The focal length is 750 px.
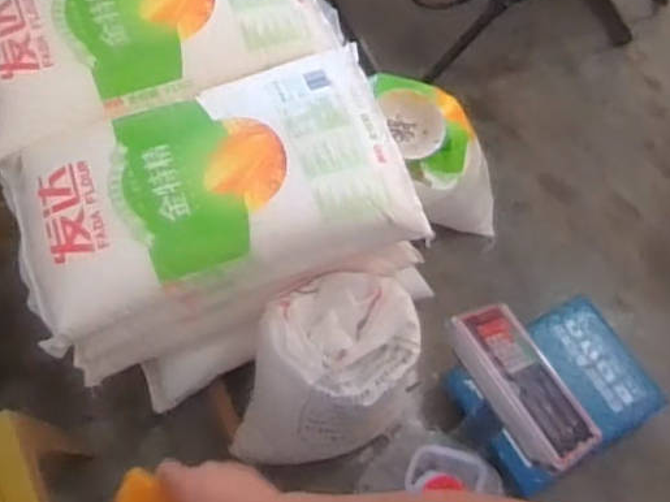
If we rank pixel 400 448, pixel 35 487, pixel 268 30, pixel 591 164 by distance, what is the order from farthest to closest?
pixel 591 164 > pixel 268 30 > pixel 400 448 > pixel 35 487

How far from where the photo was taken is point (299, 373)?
143.3cm

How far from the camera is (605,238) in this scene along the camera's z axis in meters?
1.971

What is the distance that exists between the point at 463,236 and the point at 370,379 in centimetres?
66.6

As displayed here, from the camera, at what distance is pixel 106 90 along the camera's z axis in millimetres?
1472

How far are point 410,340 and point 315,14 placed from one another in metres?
0.736

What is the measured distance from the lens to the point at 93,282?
1325 mm

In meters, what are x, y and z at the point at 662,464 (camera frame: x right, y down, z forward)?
(0.745, 0.486, 1.736)

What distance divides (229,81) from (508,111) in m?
0.932

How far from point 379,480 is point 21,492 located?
2.021 ft

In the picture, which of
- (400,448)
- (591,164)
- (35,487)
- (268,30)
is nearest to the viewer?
(35,487)

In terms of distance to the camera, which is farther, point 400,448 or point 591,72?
point 591,72

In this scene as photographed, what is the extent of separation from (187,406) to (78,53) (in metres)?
0.809

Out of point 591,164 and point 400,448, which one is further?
point 591,164

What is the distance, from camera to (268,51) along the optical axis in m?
1.550

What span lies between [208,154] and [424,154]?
503mm

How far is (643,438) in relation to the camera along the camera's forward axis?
1738 mm

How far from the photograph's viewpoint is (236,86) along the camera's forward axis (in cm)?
150.5

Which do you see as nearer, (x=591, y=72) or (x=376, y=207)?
(x=376, y=207)

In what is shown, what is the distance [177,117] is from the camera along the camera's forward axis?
4.778ft

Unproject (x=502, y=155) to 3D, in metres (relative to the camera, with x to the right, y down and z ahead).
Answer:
(0.483, -0.277, 2.165)

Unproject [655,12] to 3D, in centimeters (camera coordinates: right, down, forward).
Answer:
(98.7, -73.8, 232.1)

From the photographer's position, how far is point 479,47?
2.289m
